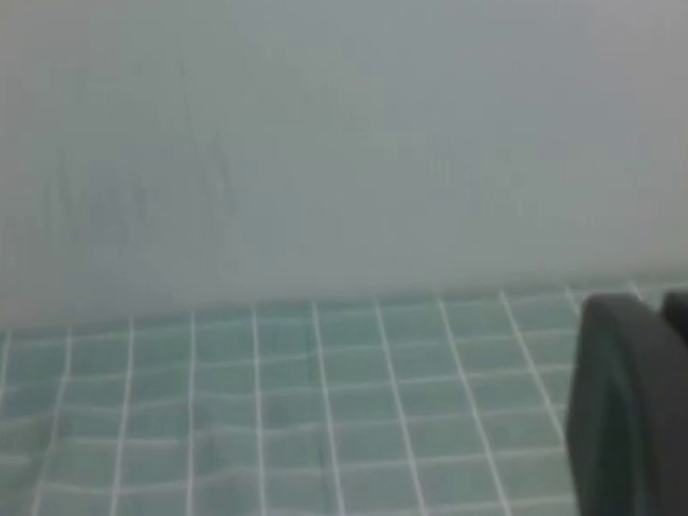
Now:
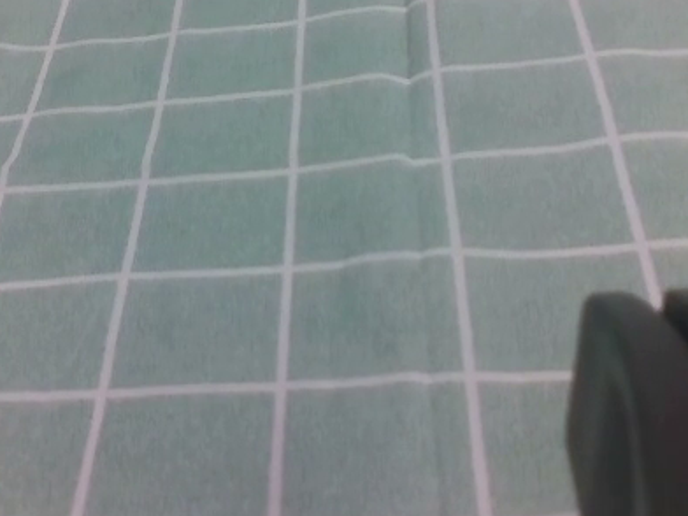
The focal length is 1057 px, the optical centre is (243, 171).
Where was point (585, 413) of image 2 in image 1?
on the gripper
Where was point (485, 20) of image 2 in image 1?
out of view
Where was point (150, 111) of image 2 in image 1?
out of view
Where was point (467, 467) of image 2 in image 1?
out of view
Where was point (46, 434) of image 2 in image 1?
out of view
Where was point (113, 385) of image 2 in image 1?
out of view
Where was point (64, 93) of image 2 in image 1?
out of view
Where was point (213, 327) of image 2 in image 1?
out of view
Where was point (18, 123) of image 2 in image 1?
out of view
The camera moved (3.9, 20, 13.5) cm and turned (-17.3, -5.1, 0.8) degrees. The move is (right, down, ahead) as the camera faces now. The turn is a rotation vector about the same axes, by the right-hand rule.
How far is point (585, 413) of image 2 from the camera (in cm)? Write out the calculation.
Match in image 1: it moves with the camera, so can't triangulate
Estimated depth: about 11.2 cm
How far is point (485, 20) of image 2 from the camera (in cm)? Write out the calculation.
Match in image 1: out of view, so can't triangulate
Estimated depth: about 35.6 cm
